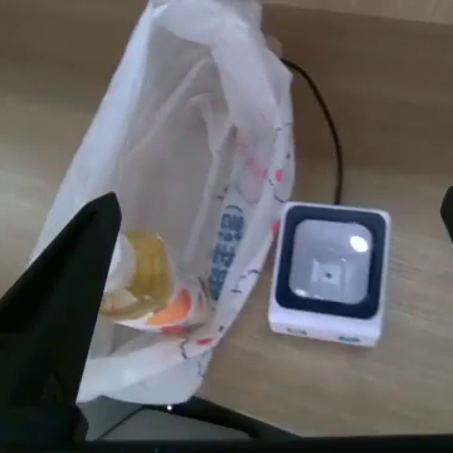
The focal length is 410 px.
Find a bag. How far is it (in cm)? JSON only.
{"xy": [188, 145], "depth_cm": 46.9}
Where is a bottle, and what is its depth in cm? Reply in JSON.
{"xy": [154, 297], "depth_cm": 28.1}
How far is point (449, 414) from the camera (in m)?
0.346
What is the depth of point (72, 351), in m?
0.086
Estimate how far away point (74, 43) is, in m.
0.580
